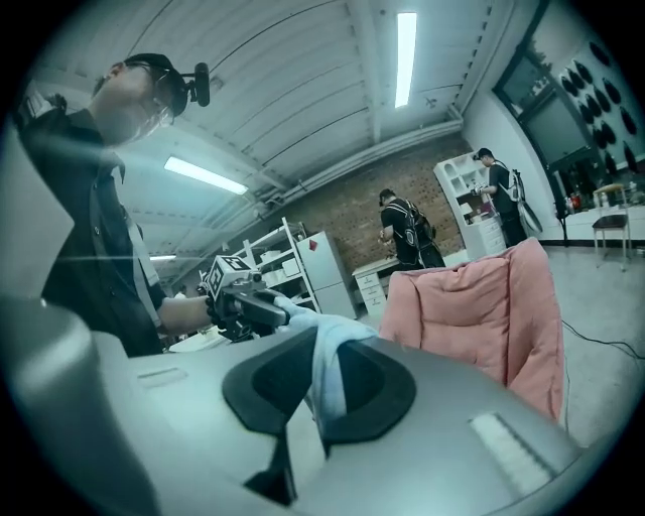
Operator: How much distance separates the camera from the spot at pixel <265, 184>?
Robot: approximately 2.743 m
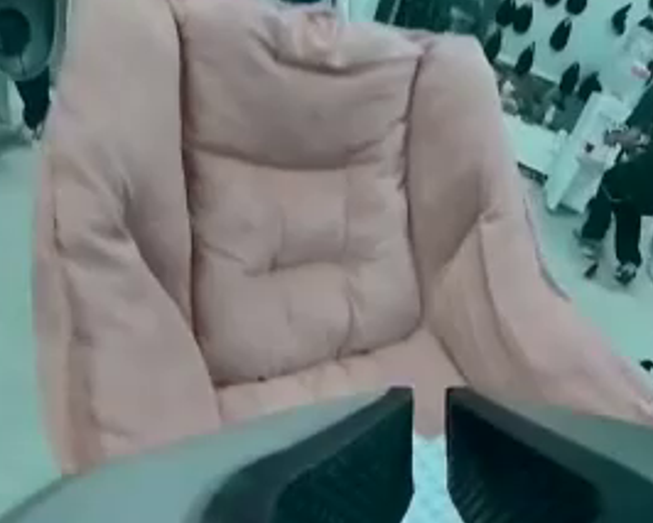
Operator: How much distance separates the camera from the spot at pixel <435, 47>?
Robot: approximately 0.542 m
